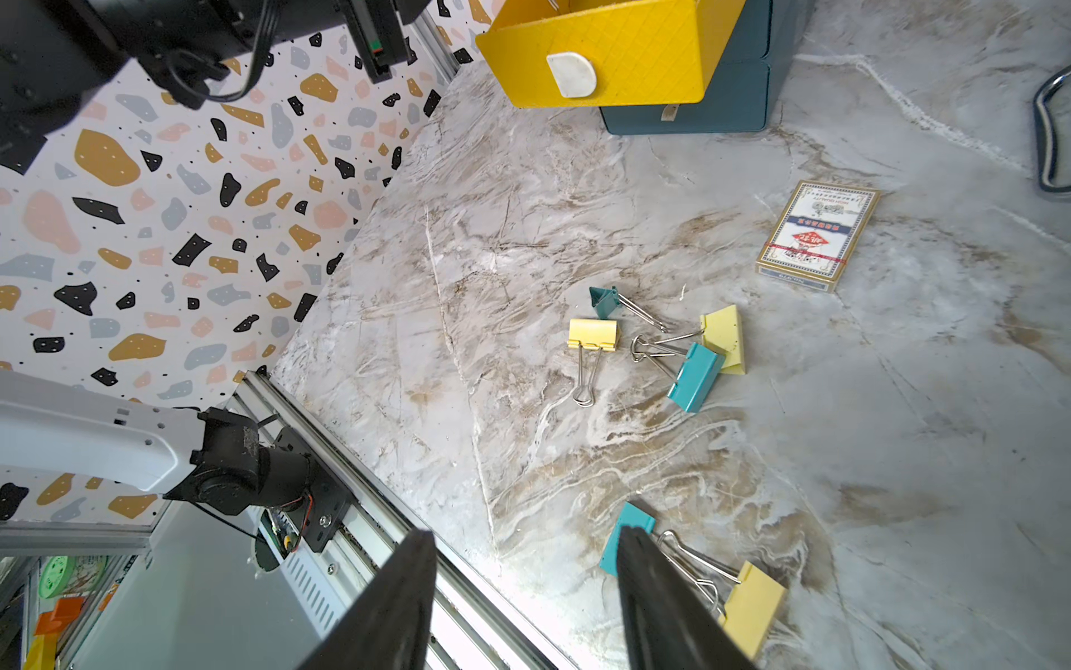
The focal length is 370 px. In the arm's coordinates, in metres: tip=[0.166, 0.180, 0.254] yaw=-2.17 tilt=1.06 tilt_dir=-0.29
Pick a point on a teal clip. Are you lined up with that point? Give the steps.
Teal clip: at (700, 368)
Going straight down, the gripper lands at: (683, 560)
Offset right in the picture ≈ 0.042 m
Offset up in the picture ≈ 0.127 m
Picture right, in the arm's axes = (cos(yaw), sin(yaw)) = (cos(-2.17), sin(-2.17)) = (-0.564, -0.826)
Picture up, in the arm's axes = (-sin(yaw), cos(yaw)) = (0.826, -0.564)
Move = offset right · picture right + offset up · picture up = 0.042 · (-0.564, -0.826) + 0.127 · (0.826, -0.564) = (0.081, -0.106) m
Target = tip + move = (0.166, 0.180) + (0.081, -0.106) = (0.247, 0.074) m
Length of the move = √(0.081² + (-0.106)²) = 0.133 m
Lined up (within 0.02 m)? 0.133 ≥ 0.02, so no
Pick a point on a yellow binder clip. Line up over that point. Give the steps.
Yellow binder clip: at (593, 333)
Going straight down, the gripper lands at: (683, 560)
Offset right in the picture ≈ -0.049 m
Offset up in the picture ≈ 0.185 m
Picture right, in the arm's axes = (cos(yaw), sin(yaw)) = (cos(-2.17), sin(-2.17)) = (-0.564, -0.826)
Picture up, in the arm's axes = (-sin(yaw), cos(yaw)) = (0.826, -0.564)
Move = offset right · picture right + offset up · picture up = -0.049 · (-0.564, -0.826) + 0.185 · (0.826, -0.564) = (0.180, -0.064) m
Target = tip + move = (0.166, 0.180) + (0.180, -0.064) = (0.346, 0.116) m
Length of the move = √(0.180² + (-0.064)²) = 0.191 m
Lined up before moving (within 0.02 m)? 0.191 ≥ 0.02, so no
